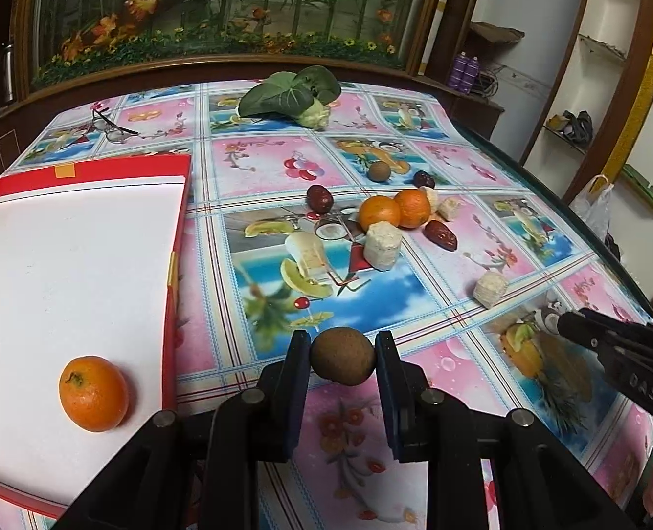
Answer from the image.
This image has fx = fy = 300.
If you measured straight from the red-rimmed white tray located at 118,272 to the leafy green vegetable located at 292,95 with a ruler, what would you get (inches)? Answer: About 11.7 in, straight-line.
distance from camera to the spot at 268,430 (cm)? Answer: Roughly 7.1 cm from the viewpoint.
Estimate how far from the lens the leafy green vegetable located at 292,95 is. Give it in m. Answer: About 0.336 m from the camera.
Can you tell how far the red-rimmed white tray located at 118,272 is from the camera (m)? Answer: It's 0.152 m away.
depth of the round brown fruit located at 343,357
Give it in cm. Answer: About 10.6 cm from the camera.
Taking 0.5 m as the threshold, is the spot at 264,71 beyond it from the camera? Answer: yes
